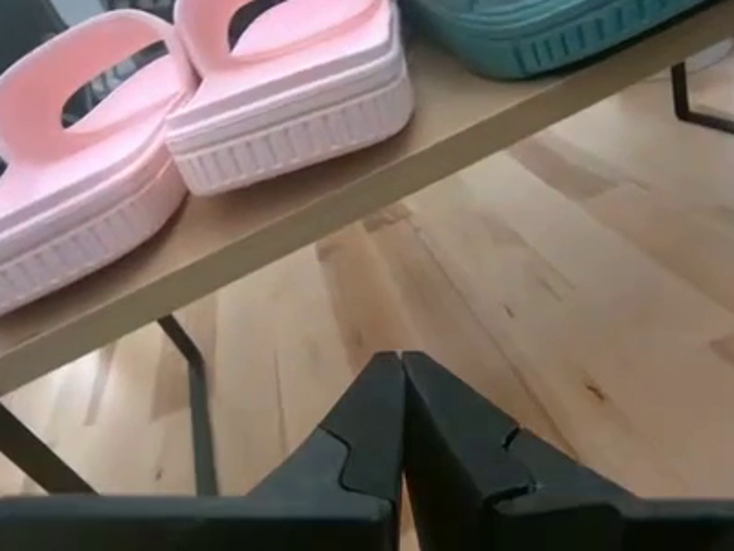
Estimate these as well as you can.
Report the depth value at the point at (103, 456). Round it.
36 cm, roughly.
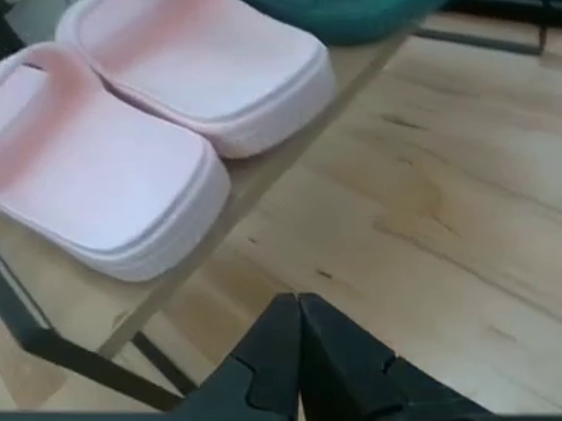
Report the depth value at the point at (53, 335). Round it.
18 cm, roughly.
